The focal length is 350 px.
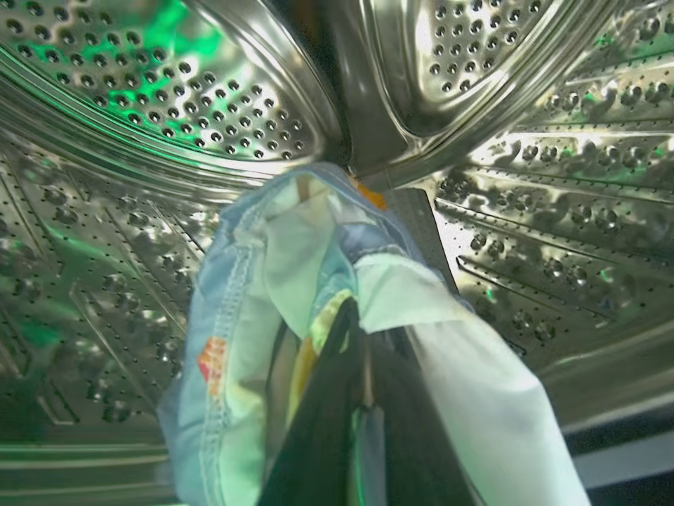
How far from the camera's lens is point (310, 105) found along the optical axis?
0.877 feet

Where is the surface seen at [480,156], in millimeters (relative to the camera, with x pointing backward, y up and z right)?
(-276, 81, 120)

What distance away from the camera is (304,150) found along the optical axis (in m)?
0.30

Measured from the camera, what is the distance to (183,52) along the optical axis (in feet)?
0.77

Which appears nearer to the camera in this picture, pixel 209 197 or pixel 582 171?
pixel 582 171

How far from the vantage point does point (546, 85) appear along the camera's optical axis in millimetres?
239

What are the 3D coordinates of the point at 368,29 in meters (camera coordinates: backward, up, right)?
(-0.216, 0.145, 0.020)

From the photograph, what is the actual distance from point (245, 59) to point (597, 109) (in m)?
0.24

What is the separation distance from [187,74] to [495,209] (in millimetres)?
242

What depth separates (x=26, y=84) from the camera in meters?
0.23

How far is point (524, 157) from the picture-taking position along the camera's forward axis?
0.809 ft

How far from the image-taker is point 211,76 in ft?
0.82

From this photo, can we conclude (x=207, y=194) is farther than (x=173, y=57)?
Yes

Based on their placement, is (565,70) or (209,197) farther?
(209,197)

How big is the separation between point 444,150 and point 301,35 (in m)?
0.14

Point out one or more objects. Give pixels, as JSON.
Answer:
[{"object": "clothes", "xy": [246, 294]}]

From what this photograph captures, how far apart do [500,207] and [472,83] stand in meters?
0.10

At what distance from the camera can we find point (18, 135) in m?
0.25
